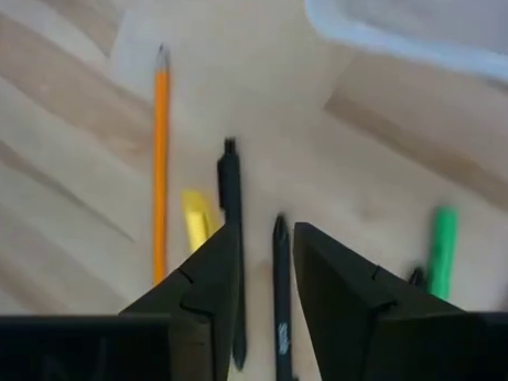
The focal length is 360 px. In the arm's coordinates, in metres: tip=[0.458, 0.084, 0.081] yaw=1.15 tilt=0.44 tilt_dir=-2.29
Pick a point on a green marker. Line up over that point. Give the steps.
Green marker: at (445, 214)
Going straight down, the gripper lands at: (327, 182)
Error right in the picture: about 0.056 m
Error up in the picture: about -0.009 m
Picture right, in the arm's axes = (cos(yaw), sin(yaw)) = (cos(1.15), sin(1.15)) = (0.408, 0.913)
Picture up, in the arm's axes = (-sin(yaw), cos(yaw)) = (-0.913, 0.408)
Move = error right * picture right + error up * picture up = 0.056 * (0.408, 0.913) + (-0.009) * (-0.913, 0.408) = (0.031, 0.047) m
Goal = tip + move = (0.458, 0.084) + (0.031, 0.047) = (0.489, 0.131) m
Distance to move = sqrt(0.031^2 + 0.047^2) = 0.056 m
Lined up to begin with (within 0.02 m)? 0.056 >= 0.02, so no
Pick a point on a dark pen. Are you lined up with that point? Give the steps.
Dark pen: at (227, 164)
Going straight down, the gripper lands at: (327, 182)
Error right in the picture: about -0.053 m
Error up in the picture: about 0.007 m
Picture right, in the arm's axes = (cos(yaw), sin(yaw)) = (cos(1.15), sin(1.15)) = (0.408, 0.913)
Picture up, in the arm's axes = (-sin(yaw), cos(yaw)) = (-0.913, 0.408)
Move = error right * picture right + error up * picture up = -0.053 * (0.408, 0.913) + 0.007 * (-0.913, 0.408) = (-0.028, -0.046) m
Goal = tip + move = (0.458, 0.084) + (-0.028, -0.046) = (0.430, 0.038) m
Distance to move = sqrt((-0.028)^2 + (-0.046)^2) = 0.054 m
Lined up (within 0.02 m)? 0.054 >= 0.02, so no
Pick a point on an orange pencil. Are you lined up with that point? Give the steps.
Orange pencil: at (161, 99)
Going straight down, the gripper lands at: (327, 182)
Error right in the picture: about -0.095 m
Error up in the picture: about 0.042 m
Picture right, in the arm's axes = (cos(yaw), sin(yaw)) = (cos(1.15), sin(1.15)) = (0.408, 0.913)
Picture up, in the arm's axes = (-sin(yaw), cos(yaw)) = (-0.913, 0.408)
Move = error right * picture right + error up * picture up = -0.095 * (0.408, 0.913) + 0.042 * (-0.913, 0.408) = (-0.077, -0.070) m
Goal = tip + move = (0.458, 0.084) + (-0.077, -0.070) = (0.381, 0.014) m
Distance to move = sqrt((-0.077)^2 + (-0.070)^2) = 0.104 m
Lined up (within 0.02 m)? 0.104 >= 0.02, so no
